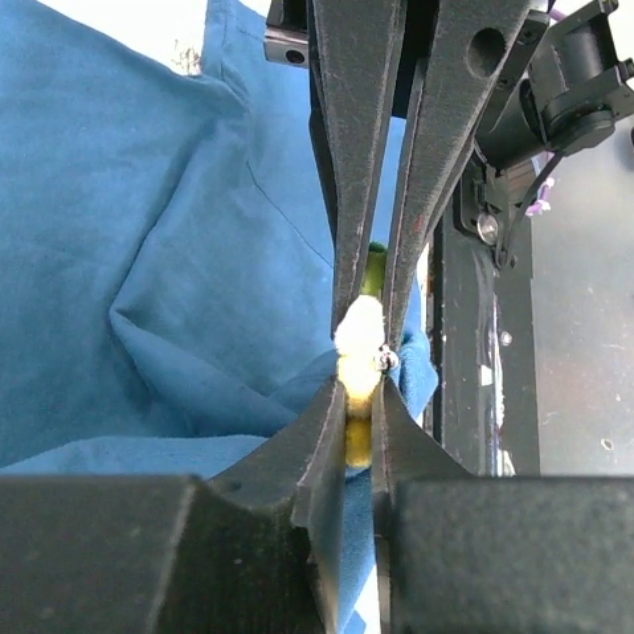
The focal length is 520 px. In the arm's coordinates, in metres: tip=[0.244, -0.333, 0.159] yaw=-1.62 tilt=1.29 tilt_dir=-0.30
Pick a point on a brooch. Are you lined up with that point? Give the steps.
Brooch: at (359, 346)
Going straight down, the gripper lands at: (221, 422)
Gap right in the picture ≈ -0.011 m, after correcting for the viewing angle (in raw pixels, the point is right of the landing spot)
Gap up in the picture ≈ 0.007 m
Picture right, in the arm's axes = (cos(yaw), sin(yaw)) = (cos(-1.62), sin(-1.62)) = (-0.049, -0.999)
Picture up, in the arm's axes = (-sin(yaw), cos(yaw)) = (0.999, -0.049)
Move = gap right · picture right + gap up · picture up = -0.011 · (-0.049, -0.999) + 0.007 · (0.999, -0.049) = (0.008, 0.011) m
Goal = tip + move = (0.244, -0.333) + (0.008, 0.011) = (0.252, -0.322) m
Distance to move = √(0.008² + 0.011²) = 0.014 m
Lined up (within 0.02 m)? 0.014 < 0.02, so yes
